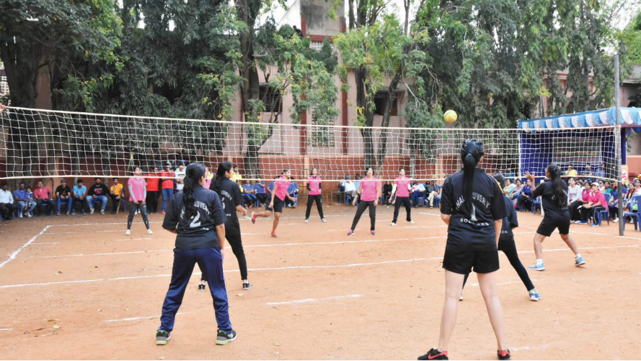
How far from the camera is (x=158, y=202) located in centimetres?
2028

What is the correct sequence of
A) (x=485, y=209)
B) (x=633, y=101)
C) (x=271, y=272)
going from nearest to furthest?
(x=485, y=209)
(x=271, y=272)
(x=633, y=101)

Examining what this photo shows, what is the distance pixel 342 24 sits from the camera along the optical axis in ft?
80.3

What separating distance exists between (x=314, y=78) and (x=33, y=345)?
15768 mm

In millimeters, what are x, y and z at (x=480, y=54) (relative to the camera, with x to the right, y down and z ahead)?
(6356, -5002, 20703)

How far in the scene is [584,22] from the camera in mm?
23172

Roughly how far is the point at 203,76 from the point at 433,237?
1101 centimetres

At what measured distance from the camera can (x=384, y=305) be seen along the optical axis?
20.6 feet

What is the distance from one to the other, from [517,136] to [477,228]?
58.0ft

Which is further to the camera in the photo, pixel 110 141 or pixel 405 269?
pixel 110 141

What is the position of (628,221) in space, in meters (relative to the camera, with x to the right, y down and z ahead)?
(9.15, 1.22, 15.46)

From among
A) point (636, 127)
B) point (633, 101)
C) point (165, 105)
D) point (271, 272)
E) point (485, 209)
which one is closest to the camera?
point (485, 209)

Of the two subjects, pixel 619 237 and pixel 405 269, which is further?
pixel 619 237

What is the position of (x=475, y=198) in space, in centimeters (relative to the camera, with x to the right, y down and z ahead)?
(130, 15, 437)

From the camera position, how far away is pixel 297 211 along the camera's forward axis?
19.4 meters

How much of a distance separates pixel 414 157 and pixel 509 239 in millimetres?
15700

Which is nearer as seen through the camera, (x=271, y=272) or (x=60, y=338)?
(x=60, y=338)

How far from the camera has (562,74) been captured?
27.5 metres

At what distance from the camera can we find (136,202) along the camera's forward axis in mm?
12734

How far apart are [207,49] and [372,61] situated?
6477 millimetres

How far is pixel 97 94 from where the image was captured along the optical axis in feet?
62.0

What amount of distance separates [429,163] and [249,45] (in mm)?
8851

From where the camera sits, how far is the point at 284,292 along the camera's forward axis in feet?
23.1
